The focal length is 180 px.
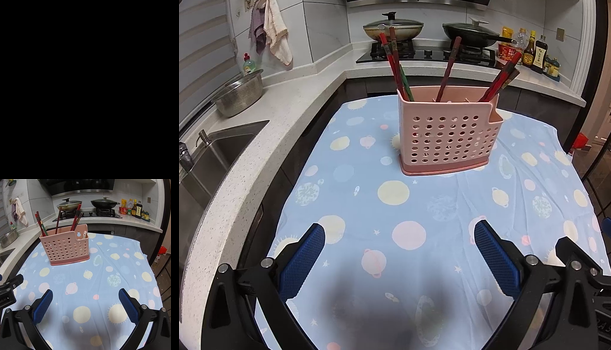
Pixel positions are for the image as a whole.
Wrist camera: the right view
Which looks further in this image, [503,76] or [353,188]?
[353,188]

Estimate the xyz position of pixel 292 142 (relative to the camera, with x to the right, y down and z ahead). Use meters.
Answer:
(-0.241, -0.074, 0.383)

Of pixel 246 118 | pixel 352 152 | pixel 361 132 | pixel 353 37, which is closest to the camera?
pixel 352 152

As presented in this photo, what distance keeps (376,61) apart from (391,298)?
32.90 inches

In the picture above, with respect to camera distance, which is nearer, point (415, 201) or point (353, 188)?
point (415, 201)

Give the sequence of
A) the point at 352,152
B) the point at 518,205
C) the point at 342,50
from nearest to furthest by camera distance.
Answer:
the point at 518,205 → the point at 352,152 → the point at 342,50

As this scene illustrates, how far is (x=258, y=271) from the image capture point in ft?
0.184

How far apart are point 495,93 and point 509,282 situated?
25.6 centimetres

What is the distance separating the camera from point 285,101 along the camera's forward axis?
1.594ft

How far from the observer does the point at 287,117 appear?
405mm

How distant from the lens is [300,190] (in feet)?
1.047

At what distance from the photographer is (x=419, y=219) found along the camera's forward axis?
0.277 m

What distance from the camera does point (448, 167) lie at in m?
0.332

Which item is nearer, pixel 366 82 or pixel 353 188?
pixel 353 188

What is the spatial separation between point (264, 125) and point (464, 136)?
48.3cm

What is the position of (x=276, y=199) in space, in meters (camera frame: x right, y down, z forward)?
(-0.251, 0.053, 0.330)

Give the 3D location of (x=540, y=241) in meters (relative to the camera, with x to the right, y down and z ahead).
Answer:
(0.246, 0.116, 0.225)

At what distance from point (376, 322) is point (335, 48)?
1140 millimetres

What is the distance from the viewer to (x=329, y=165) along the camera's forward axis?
35.7 centimetres

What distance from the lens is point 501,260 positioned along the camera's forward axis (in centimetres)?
7.3

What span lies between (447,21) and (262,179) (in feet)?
4.285

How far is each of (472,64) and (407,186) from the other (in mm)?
716

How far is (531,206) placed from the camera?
0.891 ft
